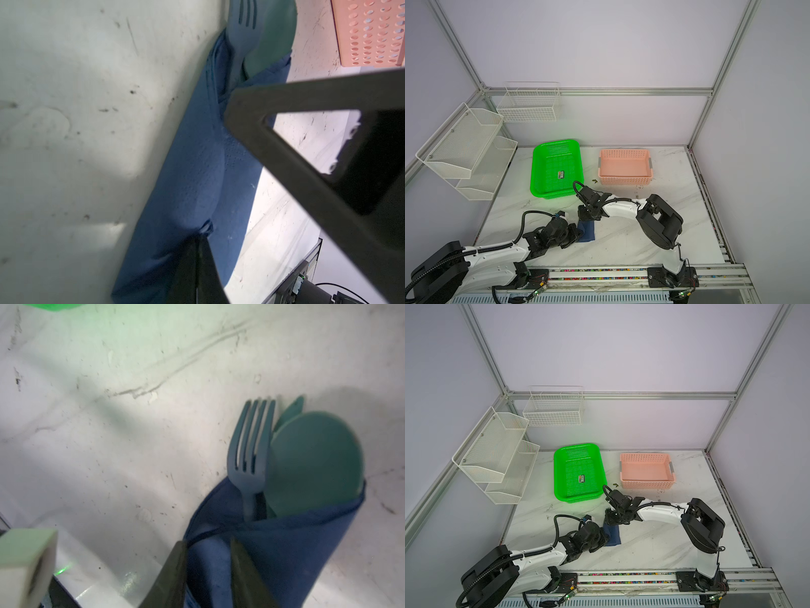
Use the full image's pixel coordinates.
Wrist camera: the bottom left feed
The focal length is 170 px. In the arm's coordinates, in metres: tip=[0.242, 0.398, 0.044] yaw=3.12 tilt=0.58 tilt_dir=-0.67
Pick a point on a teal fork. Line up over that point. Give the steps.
Teal fork: at (252, 446)
Going straight down, the gripper lands at: (205, 547)
Offset right in the image ≈ 0.021 m
Offset up in the image ≈ 0.052 m
Image right, in the arm's axes = (cos(yaw), sin(yaw)) = (cos(3.12), sin(3.12)) = (-1.000, 0.022)
Image up, in the arm's axes = (-sin(yaw), cos(yaw)) = (-0.022, -1.000)
Move = offset right * image right + offset up * image up = 0.021 * (-1.000, 0.022) + 0.052 * (-0.022, -1.000) = (-0.022, -0.052) m
Target = tip + move = (0.242, 0.398) + (-0.022, -0.052) = (0.220, 0.346) m
Length of the move = sqrt((-0.022)^2 + (-0.052)^2) = 0.056 m
Lined up to begin with (within 0.02 m)? 0.056 >= 0.02, so no
